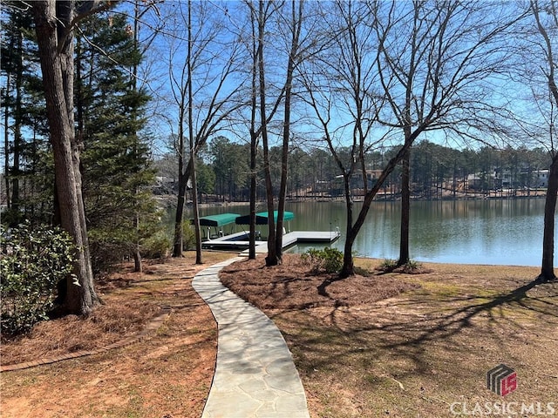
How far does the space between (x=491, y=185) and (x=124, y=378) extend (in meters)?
78.1

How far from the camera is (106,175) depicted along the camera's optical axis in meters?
7.64

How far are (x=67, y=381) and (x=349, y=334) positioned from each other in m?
3.02

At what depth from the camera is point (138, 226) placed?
28.6 feet

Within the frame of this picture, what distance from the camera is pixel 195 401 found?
116 inches

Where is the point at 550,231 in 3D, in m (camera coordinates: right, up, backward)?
(6.48, -0.53, -8.74)

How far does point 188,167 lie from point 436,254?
36.5ft

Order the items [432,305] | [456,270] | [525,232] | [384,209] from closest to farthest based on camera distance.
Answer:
[432,305]
[456,270]
[525,232]
[384,209]

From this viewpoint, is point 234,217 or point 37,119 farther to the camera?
point 234,217

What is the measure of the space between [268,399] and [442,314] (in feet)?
11.4

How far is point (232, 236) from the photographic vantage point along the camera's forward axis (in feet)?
78.4

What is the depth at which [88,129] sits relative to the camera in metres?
7.50

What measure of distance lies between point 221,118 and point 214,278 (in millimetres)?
5551

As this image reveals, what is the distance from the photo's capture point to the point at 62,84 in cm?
488

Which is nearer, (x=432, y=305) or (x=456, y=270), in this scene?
(x=432, y=305)

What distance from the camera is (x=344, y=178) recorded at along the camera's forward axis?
8234mm

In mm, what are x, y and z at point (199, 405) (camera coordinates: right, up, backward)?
(-628, -1548, -2885)

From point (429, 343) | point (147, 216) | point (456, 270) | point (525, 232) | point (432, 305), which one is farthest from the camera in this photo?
point (525, 232)

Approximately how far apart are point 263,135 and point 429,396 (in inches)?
325

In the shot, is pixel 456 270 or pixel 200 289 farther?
pixel 456 270

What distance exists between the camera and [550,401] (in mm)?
2920

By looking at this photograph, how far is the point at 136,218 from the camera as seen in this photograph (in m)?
8.72

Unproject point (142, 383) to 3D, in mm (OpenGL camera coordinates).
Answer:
(-1214, -1556, -3260)
